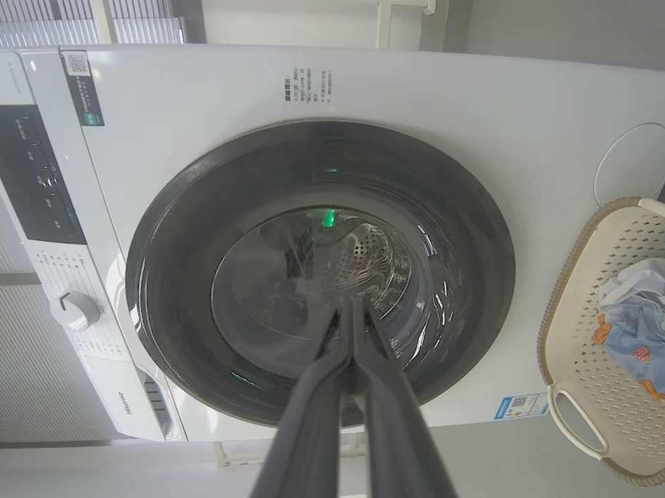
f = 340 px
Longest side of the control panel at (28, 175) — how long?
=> 14.9 centimeters
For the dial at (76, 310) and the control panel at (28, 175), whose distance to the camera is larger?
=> The dial
